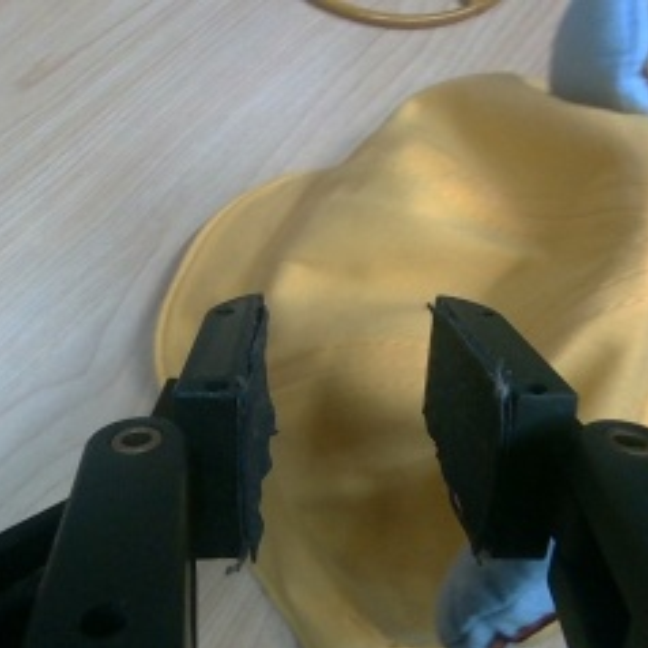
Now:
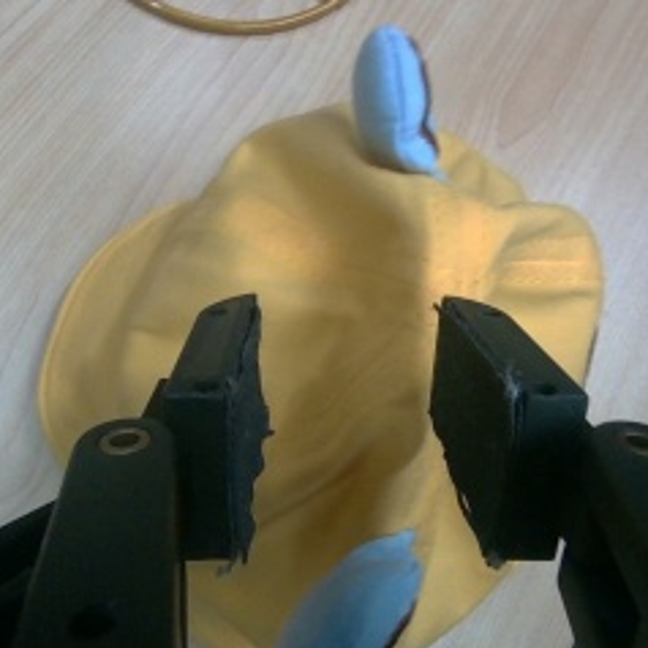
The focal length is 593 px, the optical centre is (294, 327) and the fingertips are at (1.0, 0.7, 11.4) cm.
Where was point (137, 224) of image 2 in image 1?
[268, 184]
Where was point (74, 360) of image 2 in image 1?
[202, 299]
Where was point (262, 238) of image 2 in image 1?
[437, 181]
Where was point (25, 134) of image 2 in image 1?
[167, 90]
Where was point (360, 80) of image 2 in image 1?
[583, 16]
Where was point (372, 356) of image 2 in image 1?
[550, 301]
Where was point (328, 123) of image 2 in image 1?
[516, 75]
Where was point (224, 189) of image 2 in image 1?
[392, 136]
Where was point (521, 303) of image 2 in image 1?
out of view
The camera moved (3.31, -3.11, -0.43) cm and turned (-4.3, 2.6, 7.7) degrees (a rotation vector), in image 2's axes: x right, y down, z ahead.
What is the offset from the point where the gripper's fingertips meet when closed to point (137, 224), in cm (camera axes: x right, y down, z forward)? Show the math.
In image 1: (268, 184)
Lens distortion: small
Corrected for the turn = (268, 184) rotated by (4.3, -2.6, -7.7) degrees = (218, 142)
Parallax in y = 142 − 224 = -82 px
Pixels from centre = 142 − 327 = -185 px
Depth = (focal length × move down − pixels from centre × move ahead) ÷ parallax = (593 × (-3.11) − (-185) × (-0.43)) ÷ (-82) = (-1844.23 − 79.55) ÷ (-82) = -1923.78 ÷ (-82) = 23.5 cm
Right of the camera = (x − centre x) × depth ÷ focal length = (137 − 294) × 23.5 ÷ 593 = -6.2 cm
Down from the camera = (y − centre y) × depth ÷ focal length = (224 − 327) × 23.5 ÷ 593 = -4.1 cm
Offset = (right, down, depth) − fingertips = (-6.2, -4.1, 23.5) − (1.0, 0.7, 11.4) = (-7.2, -4.8, 12.1) cm
Between the fingers? no
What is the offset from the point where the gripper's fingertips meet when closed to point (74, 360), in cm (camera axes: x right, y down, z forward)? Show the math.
In image 1: (202, 299)
Lens distortion: small
Corrected for the turn = (202, 299) rotated by (4.3, -2.6, -7.7) degrees = (168, 268)
Parallax in x = 168 − 74 = 94 px
Pixels from centre = 168 − 294 = -126 px
Depth = (focal length × move right − pixels from centre × move ahead) ÷ parallax = (593 × 3.31 − (-126) × (-0.43)) ÷ 94 = (1962.83 − 54.18) ÷ 94 = 1908.65 ÷ 94 = 20.3 cm
Right of the camera = (x − centre x) × depth ÷ focal length = (74 − 294) × 20.3 ÷ 593 = -7.5 cm
Down from the camera = (y − centre y) × depth ÷ focal length = (360 − 327) × 20.3 ÷ 593 = 1.1 cm
Offset = (right, down, depth) − fingertips = (-7.5, 1.1, 20.3) − (1.0, 0.7, 11.4) = (-8.5, 0.4, 8.9) cm
Between the fingers? no
